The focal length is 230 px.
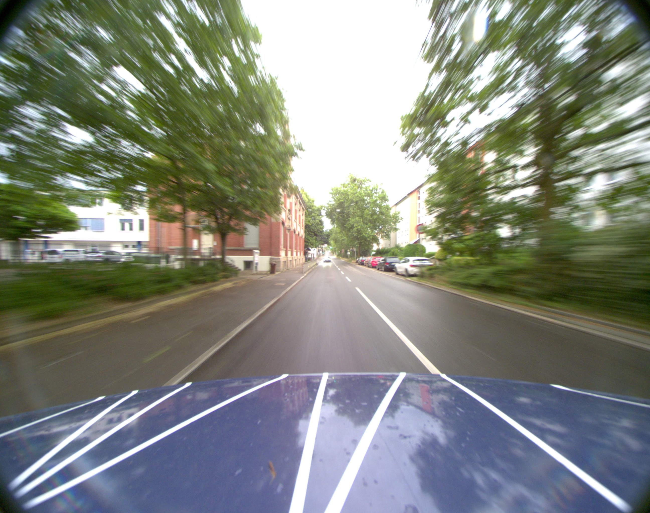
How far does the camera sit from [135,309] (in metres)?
6.27

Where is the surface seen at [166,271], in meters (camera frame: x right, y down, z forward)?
(-5.93, 0.45, 8.49)

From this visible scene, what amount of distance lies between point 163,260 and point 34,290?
15.5 m

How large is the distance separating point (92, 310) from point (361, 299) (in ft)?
25.2

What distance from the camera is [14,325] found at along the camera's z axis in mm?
4369

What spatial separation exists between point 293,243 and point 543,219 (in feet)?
78.6

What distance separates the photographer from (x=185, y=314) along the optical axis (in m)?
6.56

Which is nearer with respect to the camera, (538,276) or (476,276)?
(538,276)

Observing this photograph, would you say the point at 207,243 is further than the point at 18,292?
Yes

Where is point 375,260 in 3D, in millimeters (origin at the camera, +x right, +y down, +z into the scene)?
(6198, 146, 28584)

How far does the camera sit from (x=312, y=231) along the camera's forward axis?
44.1 m

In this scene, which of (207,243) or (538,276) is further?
(207,243)

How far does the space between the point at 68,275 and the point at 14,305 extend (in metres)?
1.56

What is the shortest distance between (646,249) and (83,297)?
39.6 feet

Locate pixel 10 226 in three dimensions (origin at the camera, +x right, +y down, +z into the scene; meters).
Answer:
(-20.39, -2.11, 14.76)

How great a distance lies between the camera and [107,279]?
20.3 ft

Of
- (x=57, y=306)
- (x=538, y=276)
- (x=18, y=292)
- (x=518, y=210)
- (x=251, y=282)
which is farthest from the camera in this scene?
(x=251, y=282)

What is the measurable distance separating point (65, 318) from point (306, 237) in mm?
39207

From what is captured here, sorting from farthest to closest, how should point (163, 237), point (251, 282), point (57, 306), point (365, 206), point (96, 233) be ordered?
point (365, 206) → point (96, 233) → point (163, 237) → point (251, 282) → point (57, 306)

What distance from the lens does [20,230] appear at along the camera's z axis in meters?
15.8

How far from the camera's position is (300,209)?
36722mm

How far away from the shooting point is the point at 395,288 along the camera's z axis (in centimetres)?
1126

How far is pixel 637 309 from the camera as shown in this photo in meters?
4.09
